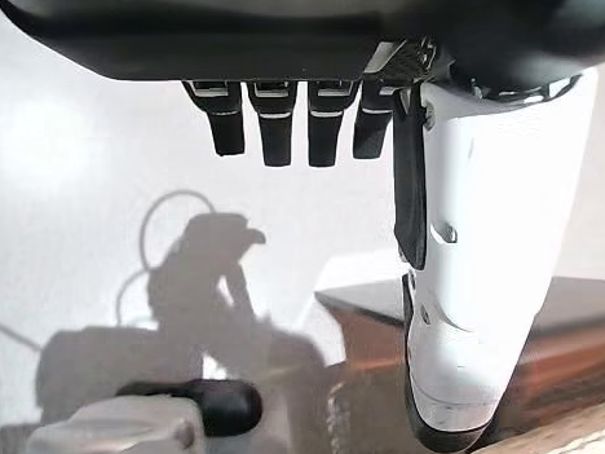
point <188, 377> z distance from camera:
21.3 in
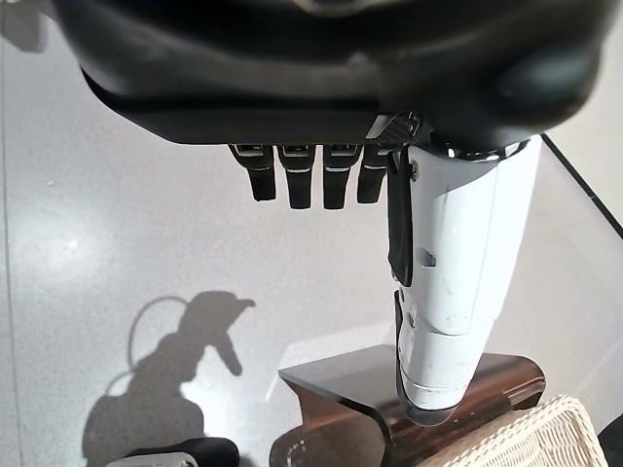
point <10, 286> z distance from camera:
20.9 in
